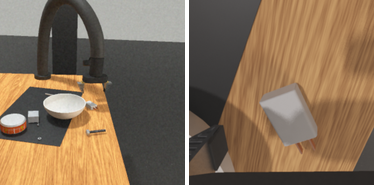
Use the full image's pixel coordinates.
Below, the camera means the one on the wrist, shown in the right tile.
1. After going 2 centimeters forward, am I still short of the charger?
yes
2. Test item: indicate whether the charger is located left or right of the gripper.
left
